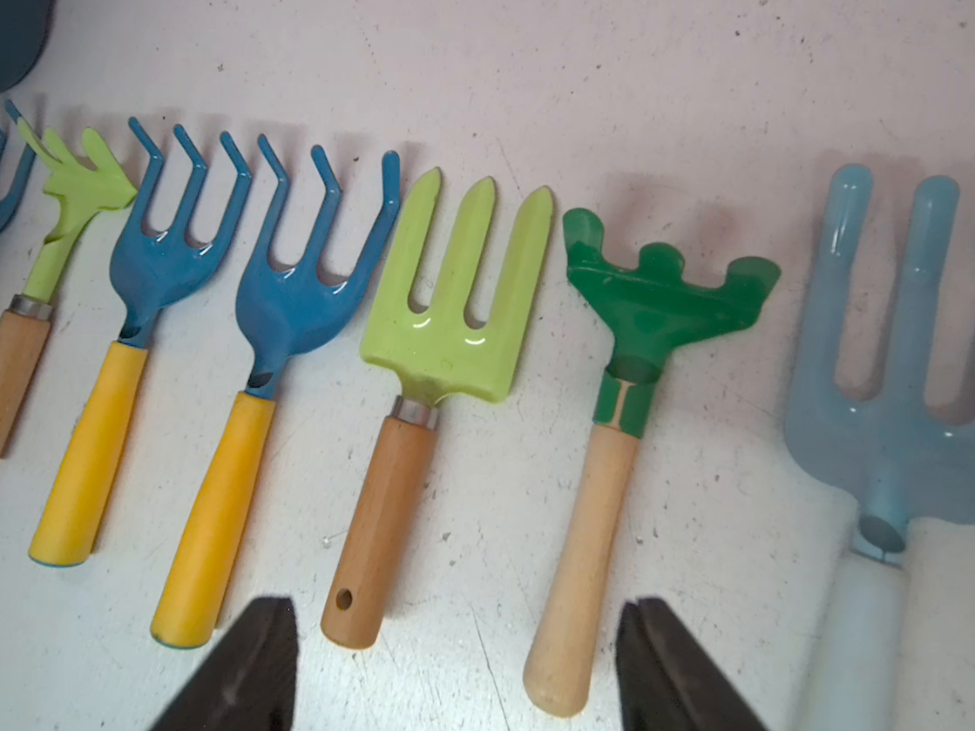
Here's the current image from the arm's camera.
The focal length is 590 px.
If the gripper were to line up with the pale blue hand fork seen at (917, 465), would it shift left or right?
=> right
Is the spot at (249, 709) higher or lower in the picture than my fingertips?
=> lower
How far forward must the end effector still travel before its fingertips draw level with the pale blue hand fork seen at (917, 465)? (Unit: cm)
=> 8.4
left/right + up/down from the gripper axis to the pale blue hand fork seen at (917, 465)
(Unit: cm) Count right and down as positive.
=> [14.1, 4.0]
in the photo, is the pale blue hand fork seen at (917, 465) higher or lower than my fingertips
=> higher
